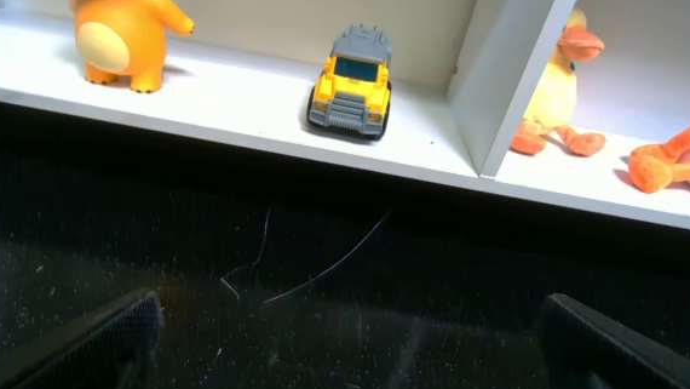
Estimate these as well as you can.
Input: whats closer to the camera pixel (506,166) or pixel (413,46)
Output: pixel (506,166)
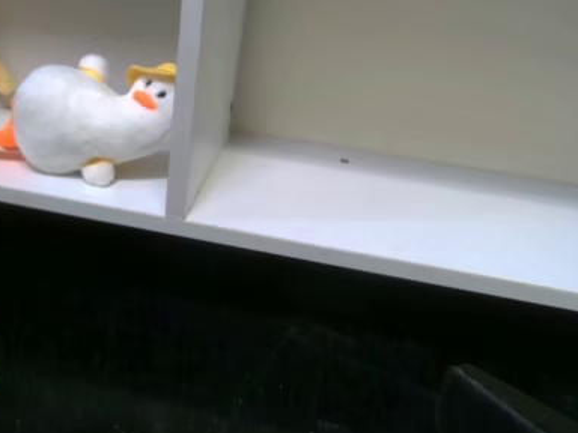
Input: whats closer to the camera pixel (545,259) or pixel (193,14)
Output: pixel (193,14)
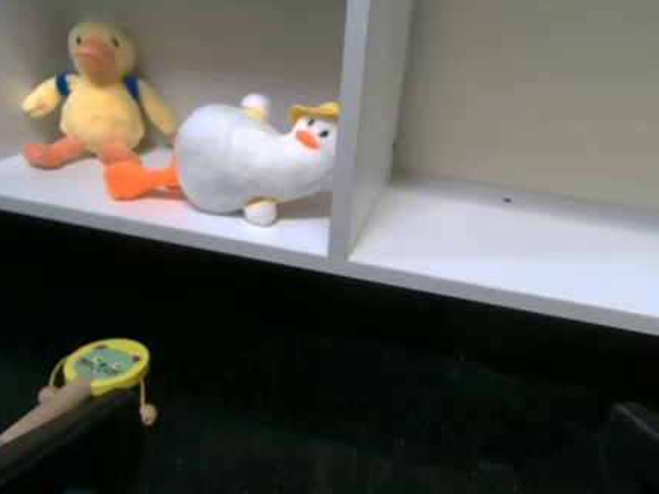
Input: whats closer to the camera pixel (65,435) or pixel (531,321)
Output: pixel (65,435)
